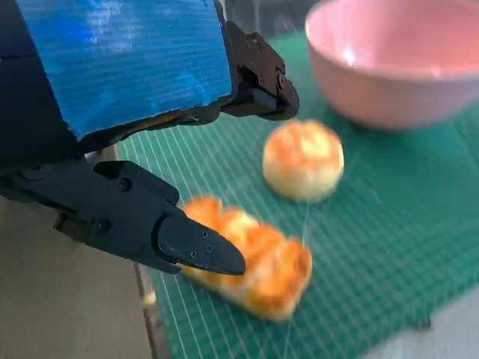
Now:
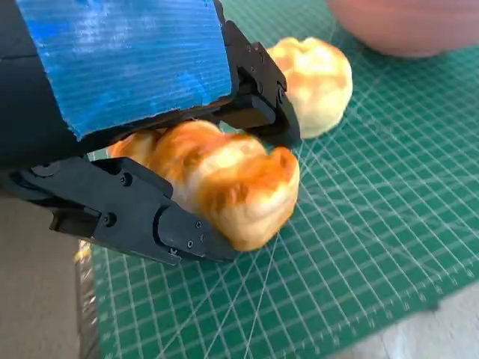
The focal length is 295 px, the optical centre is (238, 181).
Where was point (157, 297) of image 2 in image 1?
[212, 331]
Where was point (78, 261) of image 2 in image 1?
[145, 306]
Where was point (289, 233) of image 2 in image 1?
hidden
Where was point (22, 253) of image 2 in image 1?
[101, 301]
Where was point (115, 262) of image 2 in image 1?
[177, 306]
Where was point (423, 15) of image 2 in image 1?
[389, 113]
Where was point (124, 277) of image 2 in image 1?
[185, 317]
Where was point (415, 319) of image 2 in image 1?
[398, 340]
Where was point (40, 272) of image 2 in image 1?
[117, 316]
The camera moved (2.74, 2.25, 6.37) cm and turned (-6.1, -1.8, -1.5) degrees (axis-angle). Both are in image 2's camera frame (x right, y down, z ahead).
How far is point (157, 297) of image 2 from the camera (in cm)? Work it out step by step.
In image 1: (212, 331)
Lens distortion: small
Corrected for the turn = (212, 331) rotated by (6.1, 1.8, 1.5) degrees = (219, 293)
Shift in x = 219 - 157 = 62 px
Pixels from centre = 219 - 238 = -19 px
Depth = (focal length · move right - pixels from centre · move ahead) / shift = (295 · 2.74 - (-19) · 6.37) / 62 = (808.3 - (-121.03)) / 62 = 929.33 / 62 = 15.0 cm
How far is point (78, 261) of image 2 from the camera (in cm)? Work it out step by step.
In image 1: (145, 306)
Lens distortion: small
Corrected for the turn = (145, 306) rotated by (6.1, 1.8, 1.5) degrees = (156, 267)
Shift in x = 156 - 78 = 78 px
Pixels from centre = 156 - 238 = -82 px
Depth = (focal length · move right - pixels from centre · move ahead) / shift = (295 · 2.74 - (-82) · 6.37) / 78 = (808.3 - (-522.34)) / 78 = 1330.64 / 78 = 17.1 cm
